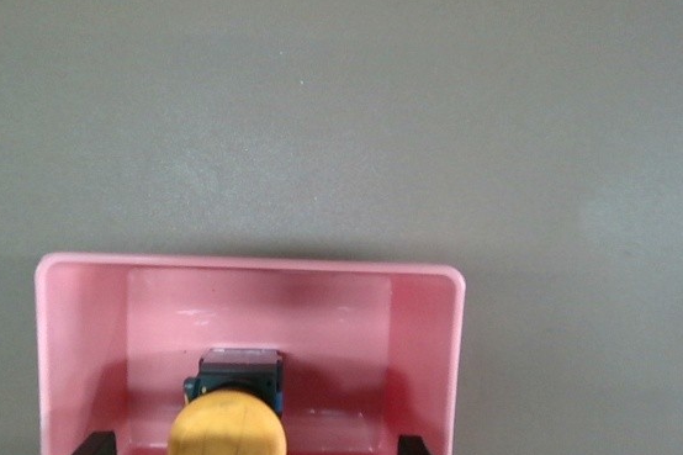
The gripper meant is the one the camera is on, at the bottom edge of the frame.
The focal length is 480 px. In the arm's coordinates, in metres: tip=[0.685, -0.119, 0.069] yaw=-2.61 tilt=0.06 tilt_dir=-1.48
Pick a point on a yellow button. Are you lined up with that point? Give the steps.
Yellow button: at (227, 445)
Spot straight below the gripper: (261, 446)
Gap right in the image ~ -0.011 m
Gap up in the image ~ 0.005 m
Image right, in the arm's axes = (cos(yaw), sin(yaw)) = (cos(-2.61), sin(-2.61)) = (-0.862, -0.507)
Image up, in the arm's axes = (-sin(yaw), cos(yaw)) = (0.507, -0.862)
Move = gap right * image right + gap up * image up = -0.011 * (-0.862, -0.507) + 0.005 * (0.507, -0.862) = (0.012, 0.001) m
Goal = tip + move = (0.685, -0.119) + (0.012, 0.001) = (0.697, -0.118) m
Distance to move = sqrt(0.012**2 + 0.001**2) = 0.012 m
Lined up (within 0.02 m)? 0.012 < 0.02, so yes
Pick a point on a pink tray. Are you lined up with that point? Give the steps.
Pink tray: at (253, 265)
Spot straight below the gripper: (261, 446)
Gap right in the image ~ -0.002 m
Gap up in the image ~ 0.062 m
Image right, in the arm's axes = (cos(yaw), sin(yaw)) = (cos(-2.61), sin(-2.61)) = (-0.862, -0.507)
Image up, in the arm's axes = (-sin(yaw), cos(yaw)) = (0.507, -0.862)
Move = gap right * image right + gap up * image up = -0.002 * (-0.862, -0.507) + 0.062 * (0.507, -0.862) = (0.033, -0.052) m
Goal = tip + move = (0.685, -0.119) + (0.033, -0.052) = (0.718, -0.171) m
Distance to move = sqrt(0.033**2 + (-0.052)**2) = 0.062 m
Lined up (within 0.02 m)? 0.062 >= 0.02, so no
